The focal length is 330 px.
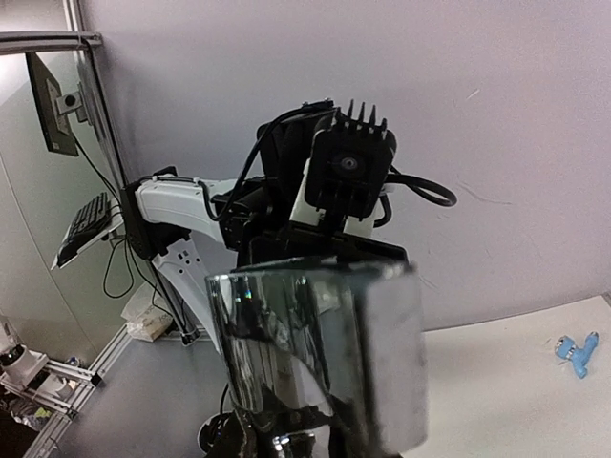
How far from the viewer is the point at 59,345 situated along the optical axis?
172.4 centimetres

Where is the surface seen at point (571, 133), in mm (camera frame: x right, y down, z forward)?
(489, -173, 432)

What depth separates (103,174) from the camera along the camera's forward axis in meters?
0.747

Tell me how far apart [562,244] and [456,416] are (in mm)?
396

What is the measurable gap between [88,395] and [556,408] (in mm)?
978

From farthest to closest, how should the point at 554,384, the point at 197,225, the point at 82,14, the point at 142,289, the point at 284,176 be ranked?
1. the point at 142,289
2. the point at 82,14
3. the point at 554,384
4. the point at 197,225
5. the point at 284,176

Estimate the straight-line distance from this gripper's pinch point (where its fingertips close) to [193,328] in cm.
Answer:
75.7

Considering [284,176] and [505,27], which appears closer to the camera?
[284,176]

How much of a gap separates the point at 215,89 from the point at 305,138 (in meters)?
0.374

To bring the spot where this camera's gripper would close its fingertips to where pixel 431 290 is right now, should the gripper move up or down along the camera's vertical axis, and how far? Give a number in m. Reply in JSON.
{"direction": "down", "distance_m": 0.070}

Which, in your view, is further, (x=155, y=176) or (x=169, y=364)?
(x=169, y=364)

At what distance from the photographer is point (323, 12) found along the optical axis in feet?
1.447

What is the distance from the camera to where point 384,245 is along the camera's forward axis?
196 millimetres

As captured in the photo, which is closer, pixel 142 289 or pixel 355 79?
pixel 355 79

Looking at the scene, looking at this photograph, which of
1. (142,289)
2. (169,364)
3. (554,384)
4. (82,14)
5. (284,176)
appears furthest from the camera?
(142,289)

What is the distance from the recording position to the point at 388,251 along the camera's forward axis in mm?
192

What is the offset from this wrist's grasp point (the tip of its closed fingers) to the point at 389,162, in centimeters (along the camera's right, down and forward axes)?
(3.6, -7.9, 4.0)

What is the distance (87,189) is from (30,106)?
0.477 meters

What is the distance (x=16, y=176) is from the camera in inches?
46.06

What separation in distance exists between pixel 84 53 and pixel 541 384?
1047 millimetres

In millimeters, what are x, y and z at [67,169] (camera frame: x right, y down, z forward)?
(-935, -244, 1090)

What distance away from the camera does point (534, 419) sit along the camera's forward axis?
367 millimetres

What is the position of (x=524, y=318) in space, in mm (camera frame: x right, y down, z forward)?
(476, 187, 566)

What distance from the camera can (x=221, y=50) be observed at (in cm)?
49.3

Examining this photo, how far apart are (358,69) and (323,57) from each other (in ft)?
0.193

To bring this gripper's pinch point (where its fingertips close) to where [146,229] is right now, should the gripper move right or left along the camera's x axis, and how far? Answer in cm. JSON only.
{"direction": "left", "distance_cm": 21.8}

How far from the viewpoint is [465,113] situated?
46.8cm
